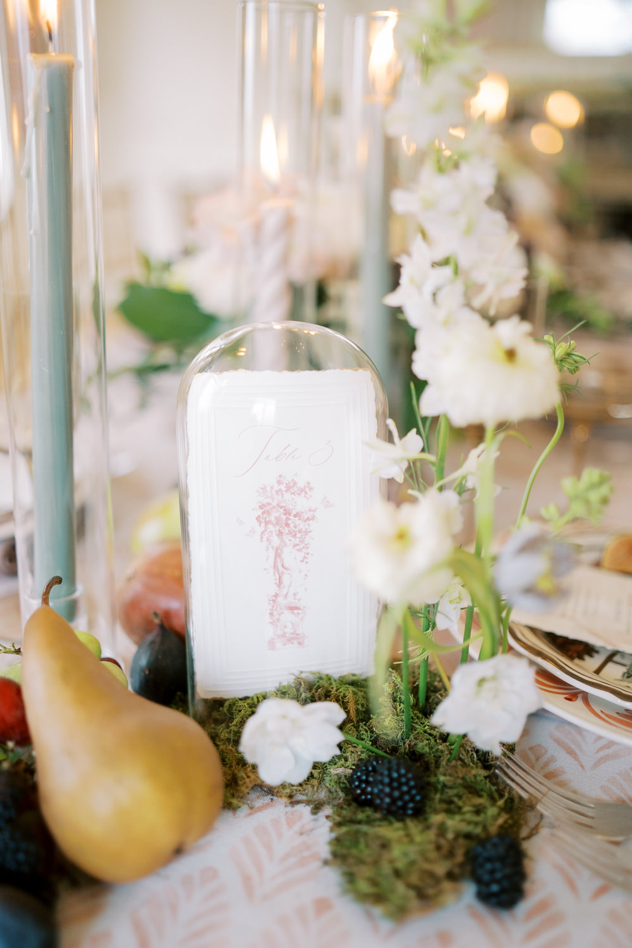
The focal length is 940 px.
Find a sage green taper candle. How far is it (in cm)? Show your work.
Position in the image: (51, 322)
Edges: (51, 52), (66, 616)
Size in pixels = sqrt((66 - 51)^2 + (616 - 52)^2) = 564 px
Actual size: about 24.3 cm
Depth = focal length * actual size / size in pixels = 940 * 24.3 / 564 = 40.5 cm
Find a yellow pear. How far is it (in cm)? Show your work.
Position in the image: (110, 758)
Edges: (30, 619), (170, 858)
Size in pixels = sqrt((170 - 30)^2 + (858 - 619)^2) = 277 px
Actual size: about 9.5 cm
Depth = focal length * actual size / size in pixels = 940 * 9.5 / 277 = 32.2 cm
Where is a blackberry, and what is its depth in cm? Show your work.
Position in the image: (388, 786)
Edges: (351, 775), (425, 796)
Size in pixels = sqrt((425 - 351)^2 + (796 - 775)^2) = 77 px
Actual size: about 2.9 cm
Depth = focal length * actual size / size in pixels = 940 * 2.9 / 77 = 35.4 cm
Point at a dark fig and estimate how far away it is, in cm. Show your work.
Position in the image: (159, 667)
Edges: (155, 701), (164, 627)
Size in pixels = sqrt((164 - 155)^2 + (701 - 627)^2) = 75 px
Actual size: about 3.4 cm
Depth = focal length * actual size / size in pixels = 940 * 3.4 / 75 = 42.6 cm
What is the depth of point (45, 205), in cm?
39.4
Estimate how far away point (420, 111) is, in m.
0.322
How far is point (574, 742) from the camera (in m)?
0.421
